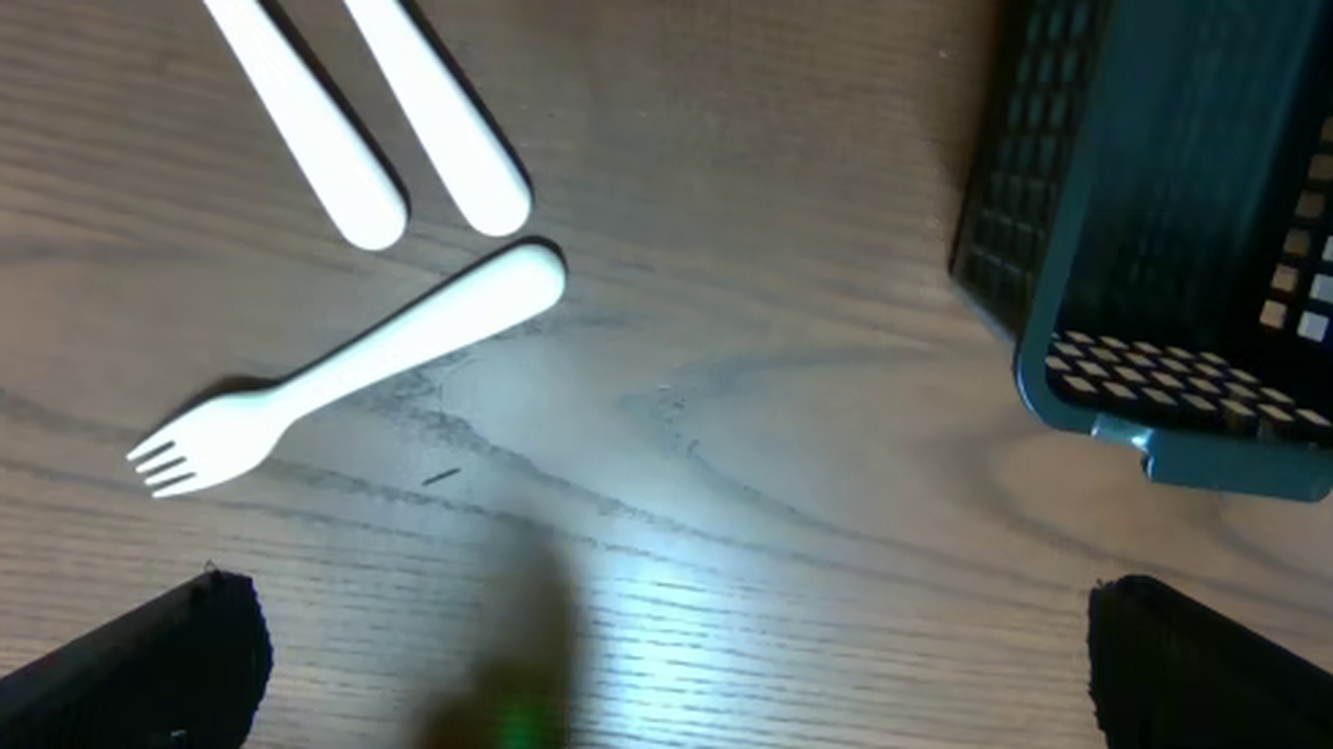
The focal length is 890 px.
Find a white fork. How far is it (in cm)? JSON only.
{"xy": [346, 365], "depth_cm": 29.2}
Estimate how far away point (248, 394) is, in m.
0.291
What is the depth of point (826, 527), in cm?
32.1
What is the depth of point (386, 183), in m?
0.278
